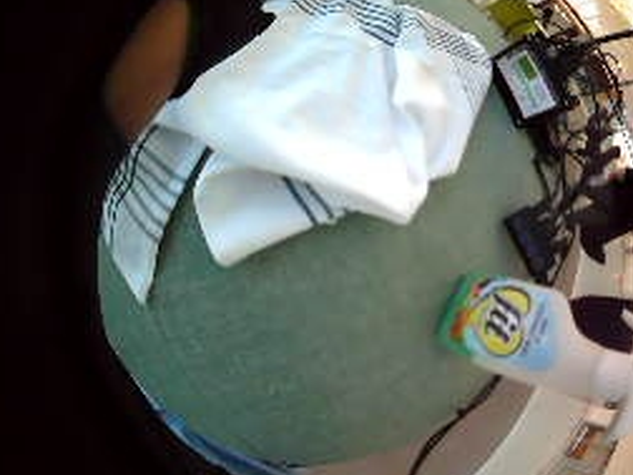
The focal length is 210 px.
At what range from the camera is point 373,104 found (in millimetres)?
113

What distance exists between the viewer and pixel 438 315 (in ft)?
0.492

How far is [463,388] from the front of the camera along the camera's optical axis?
0.491ft

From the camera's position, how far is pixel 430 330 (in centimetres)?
15.0

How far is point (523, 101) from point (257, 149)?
1.122 feet

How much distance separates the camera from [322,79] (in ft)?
0.361

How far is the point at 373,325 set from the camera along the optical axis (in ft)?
0.473

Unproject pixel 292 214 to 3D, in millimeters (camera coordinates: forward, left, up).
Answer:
(129, 15, 13)

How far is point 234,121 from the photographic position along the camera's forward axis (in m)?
0.101

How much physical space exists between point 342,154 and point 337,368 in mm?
149

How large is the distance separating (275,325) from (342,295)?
0.172 ft

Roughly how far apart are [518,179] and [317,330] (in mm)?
288

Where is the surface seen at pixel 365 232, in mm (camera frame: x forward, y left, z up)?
(145, -35, 4)

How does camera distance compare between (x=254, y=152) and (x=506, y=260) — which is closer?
(x=254, y=152)

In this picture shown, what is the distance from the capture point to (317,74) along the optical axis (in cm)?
11.0

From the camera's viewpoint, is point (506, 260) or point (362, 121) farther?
point (506, 260)

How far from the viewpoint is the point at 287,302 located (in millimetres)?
137

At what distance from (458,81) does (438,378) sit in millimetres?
314

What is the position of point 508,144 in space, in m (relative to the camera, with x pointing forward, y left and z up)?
(0.162, -0.238, 0.122)

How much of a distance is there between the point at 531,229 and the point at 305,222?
0.237 m

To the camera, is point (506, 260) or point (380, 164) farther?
point (506, 260)
